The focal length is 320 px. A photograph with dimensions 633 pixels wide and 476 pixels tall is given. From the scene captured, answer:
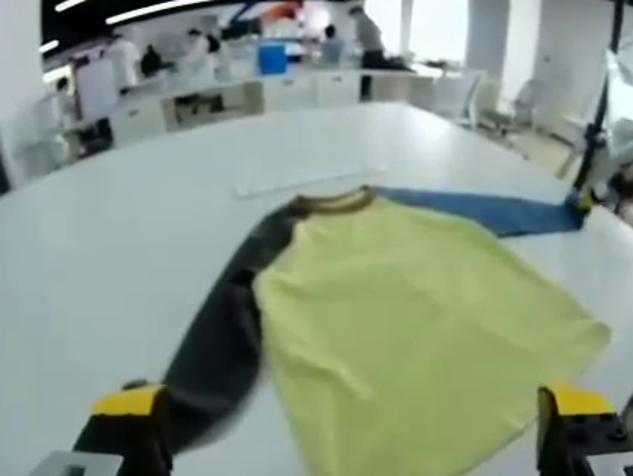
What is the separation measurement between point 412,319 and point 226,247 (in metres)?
0.260

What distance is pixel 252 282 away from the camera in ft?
1.112

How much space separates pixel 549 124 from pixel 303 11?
4613mm

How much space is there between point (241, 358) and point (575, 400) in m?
0.262

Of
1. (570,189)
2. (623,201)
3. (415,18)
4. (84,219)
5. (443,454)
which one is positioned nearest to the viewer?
(443,454)

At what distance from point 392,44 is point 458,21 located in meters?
1.339

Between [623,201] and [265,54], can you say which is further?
[265,54]

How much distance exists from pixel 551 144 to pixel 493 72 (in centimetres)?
132.4

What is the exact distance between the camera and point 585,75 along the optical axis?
275.7 cm

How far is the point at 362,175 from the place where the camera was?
0.598 m

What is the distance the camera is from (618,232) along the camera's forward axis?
1.395ft

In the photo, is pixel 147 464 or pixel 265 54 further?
pixel 265 54

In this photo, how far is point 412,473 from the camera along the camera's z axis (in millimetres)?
181

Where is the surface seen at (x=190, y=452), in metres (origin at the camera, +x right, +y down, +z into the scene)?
(-0.108, 0.170, 0.201)

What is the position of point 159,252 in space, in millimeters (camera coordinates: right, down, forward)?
(-229, 17, 424)

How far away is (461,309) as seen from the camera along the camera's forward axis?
31.0 centimetres

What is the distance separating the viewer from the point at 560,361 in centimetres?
23.8

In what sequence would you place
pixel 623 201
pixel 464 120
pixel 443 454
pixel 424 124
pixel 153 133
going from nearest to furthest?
1. pixel 443 454
2. pixel 623 201
3. pixel 424 124
4. pixel 153 133
5. pixel 464 120

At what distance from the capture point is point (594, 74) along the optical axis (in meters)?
2.617

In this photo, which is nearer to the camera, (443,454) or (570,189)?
(443,454)

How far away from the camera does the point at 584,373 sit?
0.220 m

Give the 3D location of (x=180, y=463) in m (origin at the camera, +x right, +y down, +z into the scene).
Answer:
(-0.117, 0.177, 0.192)

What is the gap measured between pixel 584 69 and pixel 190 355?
512.5 cm
